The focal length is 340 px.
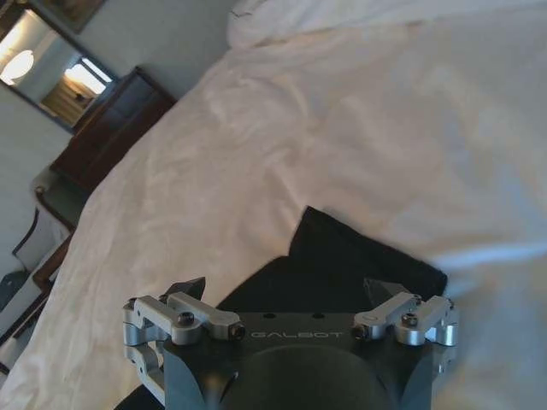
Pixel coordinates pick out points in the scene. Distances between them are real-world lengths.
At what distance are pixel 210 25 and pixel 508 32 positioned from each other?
3.38 m

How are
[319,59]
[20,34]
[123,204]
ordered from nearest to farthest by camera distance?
1. [319,59]
2. [123,204]
3. [20,34]

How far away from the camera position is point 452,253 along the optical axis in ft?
0.72

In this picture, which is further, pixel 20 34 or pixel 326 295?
pixel 20 34

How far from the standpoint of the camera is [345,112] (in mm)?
412

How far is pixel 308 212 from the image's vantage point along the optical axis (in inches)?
13.35

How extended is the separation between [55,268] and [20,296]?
182.6cm

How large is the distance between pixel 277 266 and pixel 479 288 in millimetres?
175

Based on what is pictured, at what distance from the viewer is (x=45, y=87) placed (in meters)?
2.96

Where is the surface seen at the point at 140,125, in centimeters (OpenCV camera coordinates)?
(-112.5, -72.3, 292.1)

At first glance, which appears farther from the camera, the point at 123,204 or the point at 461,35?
the point at 123,204

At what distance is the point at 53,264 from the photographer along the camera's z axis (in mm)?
1678

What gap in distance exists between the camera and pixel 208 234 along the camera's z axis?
0.48 metres

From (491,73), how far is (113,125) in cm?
305.1

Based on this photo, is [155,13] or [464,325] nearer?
[464,325]

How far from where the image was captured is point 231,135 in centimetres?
66.1

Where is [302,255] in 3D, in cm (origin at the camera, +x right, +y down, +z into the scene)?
(3.1, 4.5, 31.2)

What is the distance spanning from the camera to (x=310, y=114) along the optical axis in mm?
476

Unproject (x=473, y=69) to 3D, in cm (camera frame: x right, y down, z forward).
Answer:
(18.3, -12.4, 29.7)

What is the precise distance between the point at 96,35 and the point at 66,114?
2.485 ft

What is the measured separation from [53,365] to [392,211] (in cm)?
62.7

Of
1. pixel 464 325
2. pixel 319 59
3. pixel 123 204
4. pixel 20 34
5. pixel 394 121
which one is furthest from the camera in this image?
pixel 20 34

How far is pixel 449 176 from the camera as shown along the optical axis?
25.3cm
